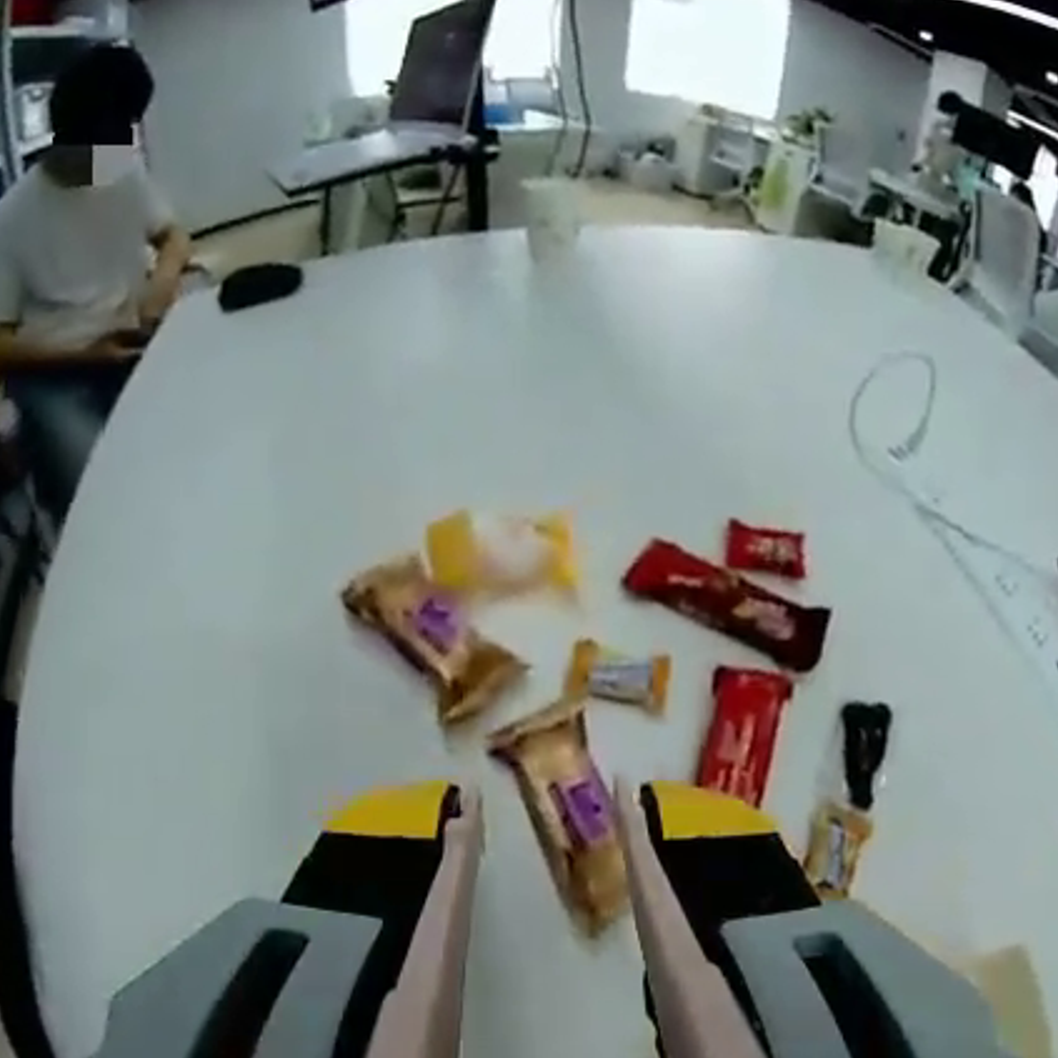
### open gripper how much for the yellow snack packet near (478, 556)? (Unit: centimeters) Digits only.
3.6

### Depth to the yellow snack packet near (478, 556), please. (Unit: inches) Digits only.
9.0

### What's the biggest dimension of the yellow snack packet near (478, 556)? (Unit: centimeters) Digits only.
6.9

